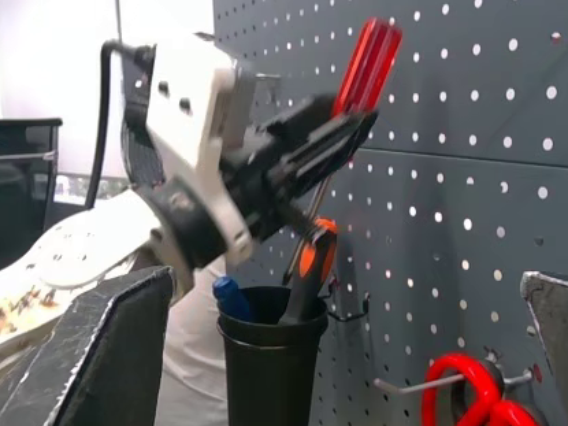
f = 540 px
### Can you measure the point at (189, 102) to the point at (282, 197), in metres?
Approx. 0.076 metres

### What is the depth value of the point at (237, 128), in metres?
Approx. 0.264 metres

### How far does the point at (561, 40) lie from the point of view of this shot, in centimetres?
Approx. 24.2 centimetres

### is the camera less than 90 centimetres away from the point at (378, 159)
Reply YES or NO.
YES

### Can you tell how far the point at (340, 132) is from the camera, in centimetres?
Approx. 31.6 centimetres

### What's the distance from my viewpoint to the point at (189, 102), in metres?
Approx. 0.249 metres

